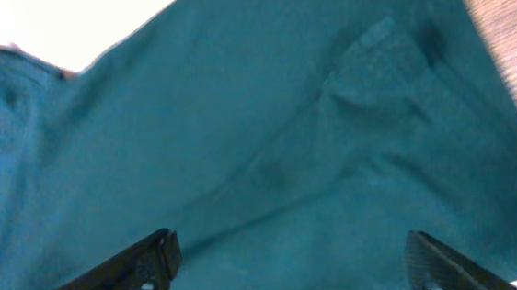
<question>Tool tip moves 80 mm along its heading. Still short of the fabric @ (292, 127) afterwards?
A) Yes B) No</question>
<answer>A) Yes</answer>
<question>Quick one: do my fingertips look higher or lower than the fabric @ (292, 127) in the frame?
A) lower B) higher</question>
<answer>A) lower</answer>
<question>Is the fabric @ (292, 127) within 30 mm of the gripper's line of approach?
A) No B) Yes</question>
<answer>B) Yes</answer>
